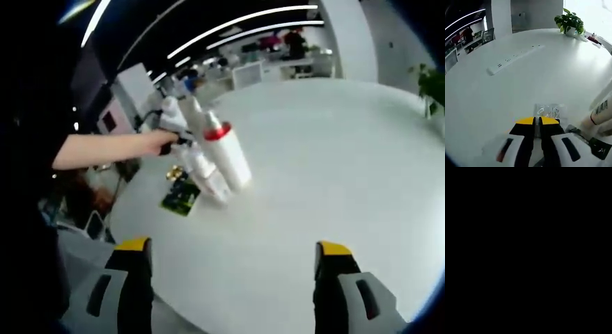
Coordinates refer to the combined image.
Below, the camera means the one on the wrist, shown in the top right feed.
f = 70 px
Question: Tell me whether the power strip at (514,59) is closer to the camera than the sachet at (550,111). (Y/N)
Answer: N

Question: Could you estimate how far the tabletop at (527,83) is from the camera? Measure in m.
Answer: Its depth is about 0.178 m.

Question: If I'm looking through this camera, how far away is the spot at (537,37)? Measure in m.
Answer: The depth is 0.490 m.

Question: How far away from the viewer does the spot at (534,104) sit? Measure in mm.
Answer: 141 mm.

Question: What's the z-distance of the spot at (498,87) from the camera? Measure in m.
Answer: Somewhere near 0.179 m.

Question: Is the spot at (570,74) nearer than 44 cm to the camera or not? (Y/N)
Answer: Y

